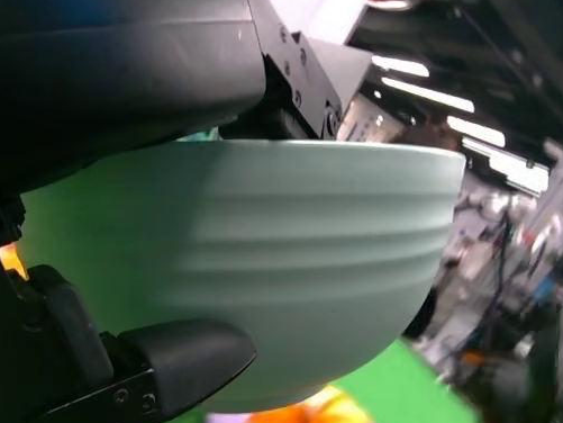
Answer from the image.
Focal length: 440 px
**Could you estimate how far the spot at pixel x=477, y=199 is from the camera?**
roughly 2.607 m

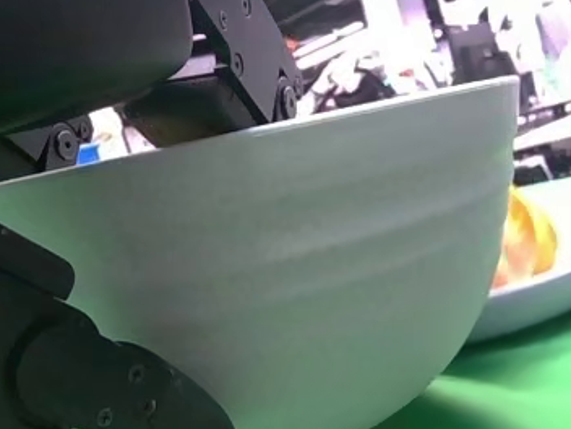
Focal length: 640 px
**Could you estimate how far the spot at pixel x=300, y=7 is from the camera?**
roughly 5.360 m

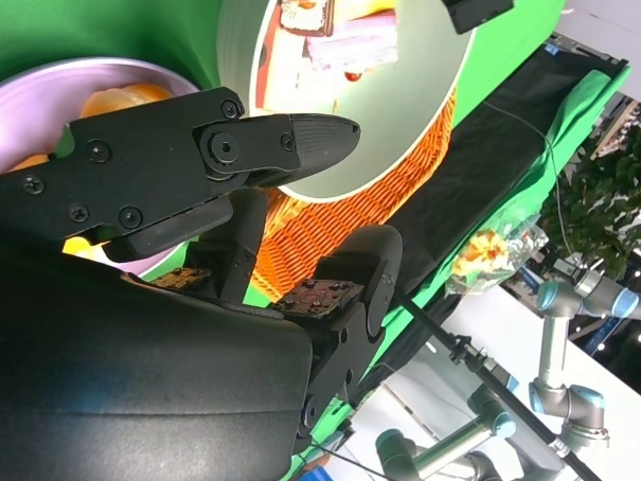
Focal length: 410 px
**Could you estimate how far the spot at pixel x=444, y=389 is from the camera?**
roughly 1.544 m

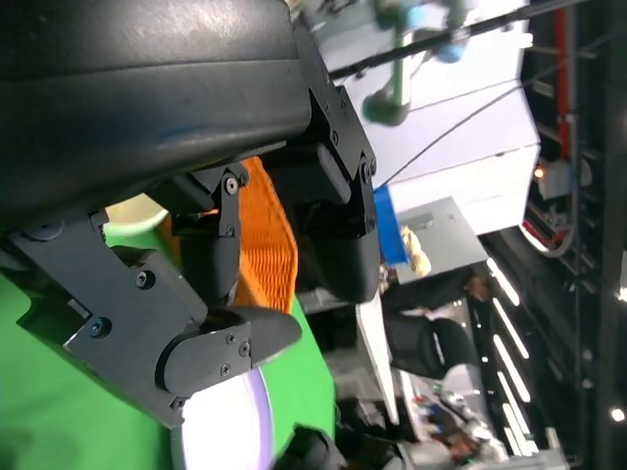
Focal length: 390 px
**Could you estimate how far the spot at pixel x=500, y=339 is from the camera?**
roughly 5.207 m

